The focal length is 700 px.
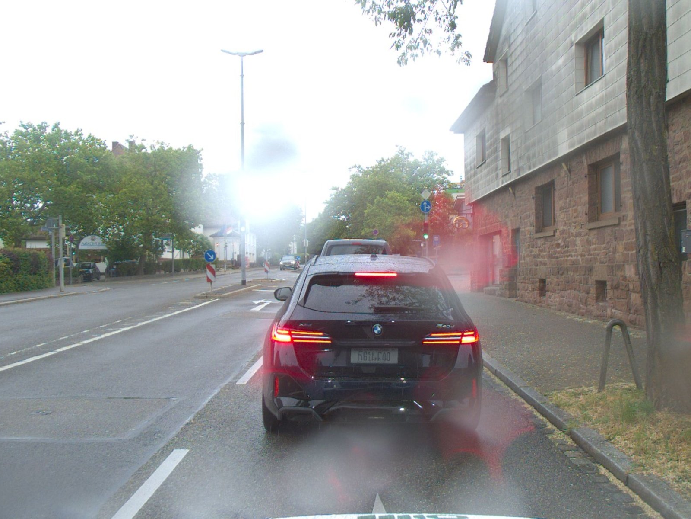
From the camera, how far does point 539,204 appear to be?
61.9ft

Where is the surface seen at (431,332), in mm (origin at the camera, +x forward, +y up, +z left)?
(5307, -529, -657)

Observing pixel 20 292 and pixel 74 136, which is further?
pixel 74 136

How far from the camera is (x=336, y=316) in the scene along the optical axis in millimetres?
5263

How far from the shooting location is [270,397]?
5.29 metres

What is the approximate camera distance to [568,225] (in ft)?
53.6

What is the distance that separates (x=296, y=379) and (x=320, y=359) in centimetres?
23

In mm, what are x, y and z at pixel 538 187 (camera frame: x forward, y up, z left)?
(18832, 1856, -5284)

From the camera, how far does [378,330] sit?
5.28 metres

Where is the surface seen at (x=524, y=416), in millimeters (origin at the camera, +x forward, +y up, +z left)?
(5181, -1122, -1347)

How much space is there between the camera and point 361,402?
5228mm

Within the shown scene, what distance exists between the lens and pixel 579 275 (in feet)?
50.8

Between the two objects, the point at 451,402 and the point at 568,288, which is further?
the point at 568,288

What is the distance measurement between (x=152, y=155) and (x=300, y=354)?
183 feet

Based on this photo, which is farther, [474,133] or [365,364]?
[474,133]

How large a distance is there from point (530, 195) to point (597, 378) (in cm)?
1224

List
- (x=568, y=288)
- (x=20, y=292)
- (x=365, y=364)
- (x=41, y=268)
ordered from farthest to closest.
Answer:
(x=41, y=268) > (x=20, y=292) > (x=568, y=288) > (x=365, y=364)

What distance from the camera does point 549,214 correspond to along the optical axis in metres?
18.6

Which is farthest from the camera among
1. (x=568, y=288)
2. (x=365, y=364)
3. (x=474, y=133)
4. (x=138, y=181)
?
(x=138, y=181)

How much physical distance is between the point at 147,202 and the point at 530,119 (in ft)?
137

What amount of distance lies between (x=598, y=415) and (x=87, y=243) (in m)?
55.6

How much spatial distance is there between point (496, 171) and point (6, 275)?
21199mm

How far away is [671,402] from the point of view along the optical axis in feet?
18.1
